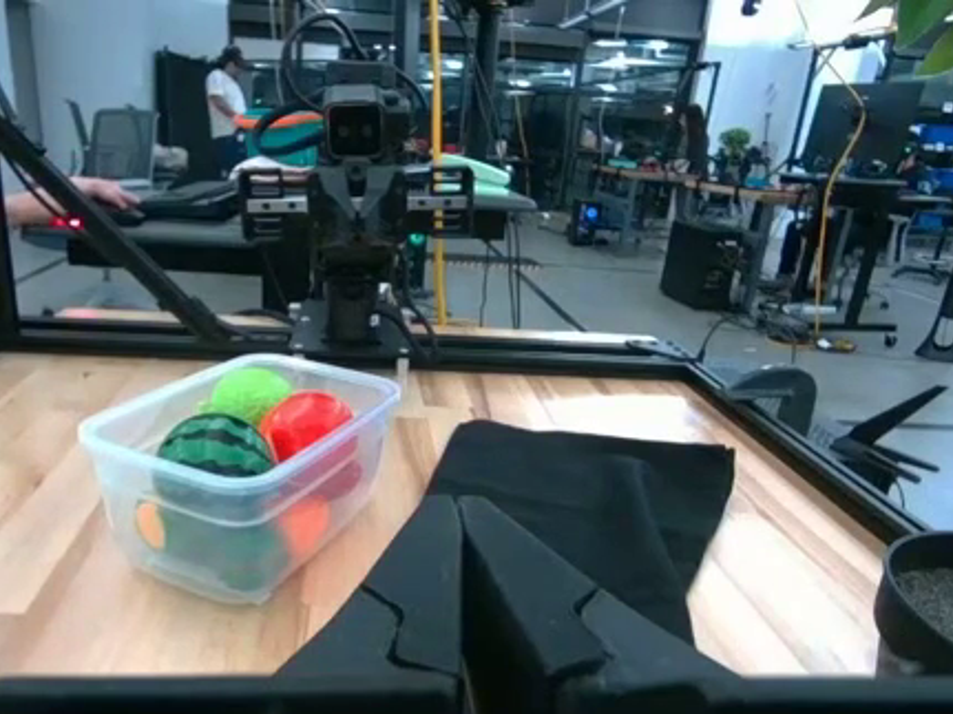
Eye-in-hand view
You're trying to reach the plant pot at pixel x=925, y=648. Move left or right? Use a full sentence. With respect to the fingers, the plant pot at pixel x=925, y=648 is located on the right.
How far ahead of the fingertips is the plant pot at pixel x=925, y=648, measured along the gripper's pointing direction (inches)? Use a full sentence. The remaining forward travel before the fingers are even with the plant pot at pixel x=925, y=648 is 4 in.
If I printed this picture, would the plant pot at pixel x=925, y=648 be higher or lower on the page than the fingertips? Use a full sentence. The plant pot at pixel x=925, y=648 is lower in the picture.
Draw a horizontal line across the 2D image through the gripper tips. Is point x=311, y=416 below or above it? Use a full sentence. In the 2D image, point x=311, y=416 is above the gripper tips.
